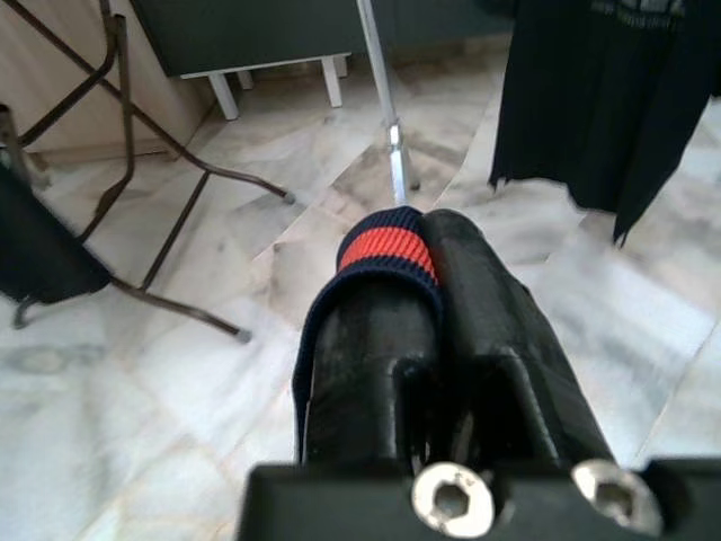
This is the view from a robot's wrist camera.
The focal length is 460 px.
The z-distance from the camera to the spot at pixel [250, 257] is 1124 mm.
The segment joining the spot at pixel [277, 295] and the spot at pixel [64, 459] has a length of 505 mm.
The vector from the spot at pixel [250, 257] to the spot at pixel [638, 397] has a length of 858 mm.
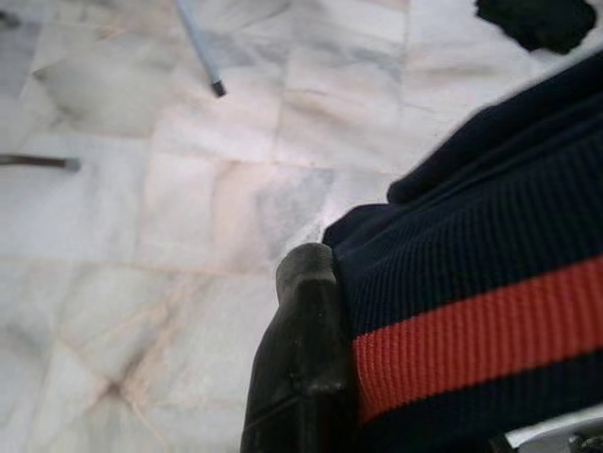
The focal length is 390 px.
The z-distance from the camera to the spot at pixel [540, 292] is 61 mm.
The segment joining the spot at pixel [540, 292] and the spot at pixel [147, 230] has a length of 796 mm.
The vector from the spot at pixel [63, 174] to the spot at pixel [244, 152] has a length of 386 mm.
